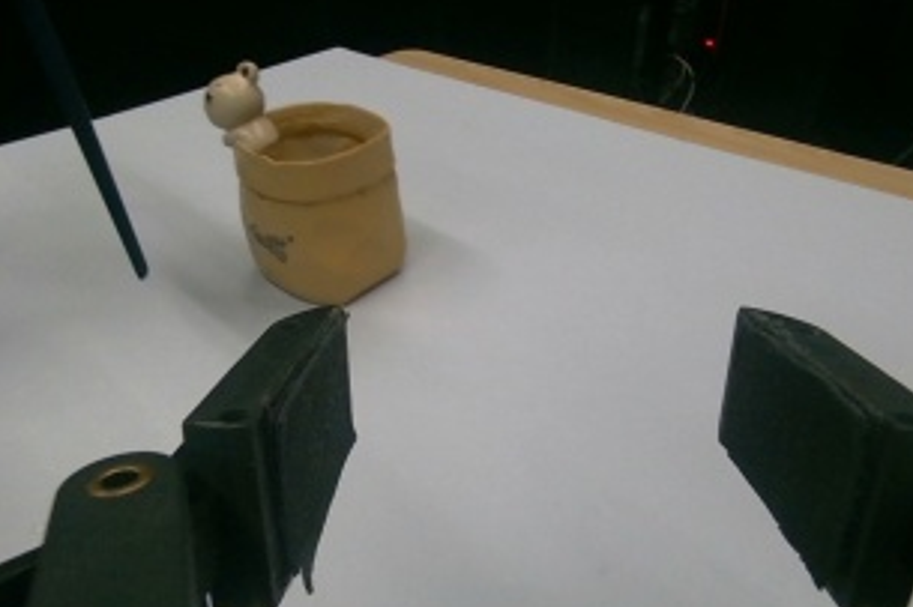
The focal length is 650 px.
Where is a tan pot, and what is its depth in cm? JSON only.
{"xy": [321, 204], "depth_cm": 28.8}
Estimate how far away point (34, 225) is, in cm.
39.8
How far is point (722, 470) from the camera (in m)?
0.236
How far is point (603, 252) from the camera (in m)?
0.354
